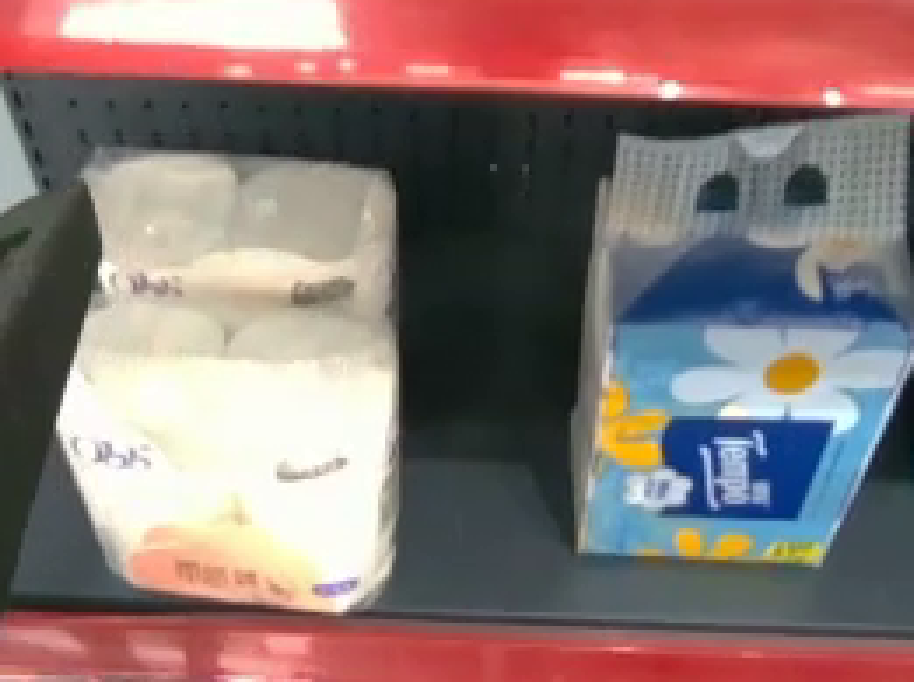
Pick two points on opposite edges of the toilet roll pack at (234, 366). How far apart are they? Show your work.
True span ≈ 23.0 cm
Opposite edges: (217, 595), (250, 160)
Apparent span = sqrt((250 - 217)^2 + (595 - 160)^2) = 436 px
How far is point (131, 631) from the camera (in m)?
0.621
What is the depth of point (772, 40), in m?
0.303
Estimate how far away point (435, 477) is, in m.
0.671
